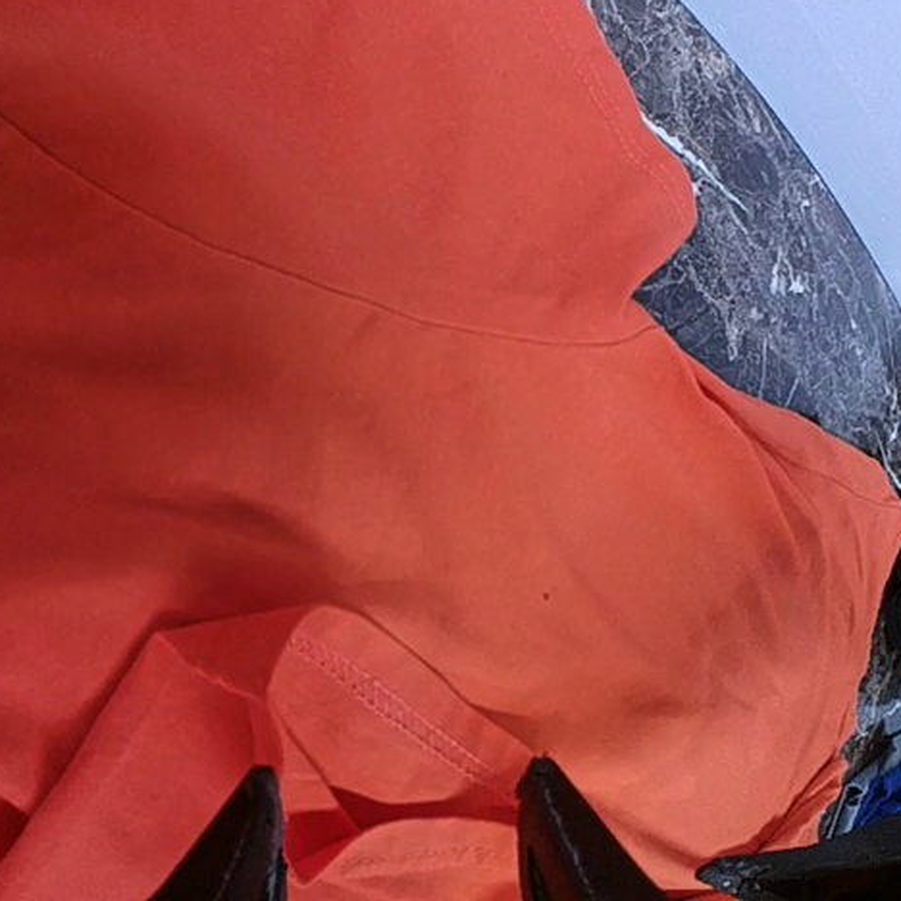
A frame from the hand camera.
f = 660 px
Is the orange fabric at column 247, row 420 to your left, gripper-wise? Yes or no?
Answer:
yes
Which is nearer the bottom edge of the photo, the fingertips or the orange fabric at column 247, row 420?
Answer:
the fingertips
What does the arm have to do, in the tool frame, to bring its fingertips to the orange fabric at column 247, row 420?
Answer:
0.033 m to the left; 0.035 m up; 0.066 m forward
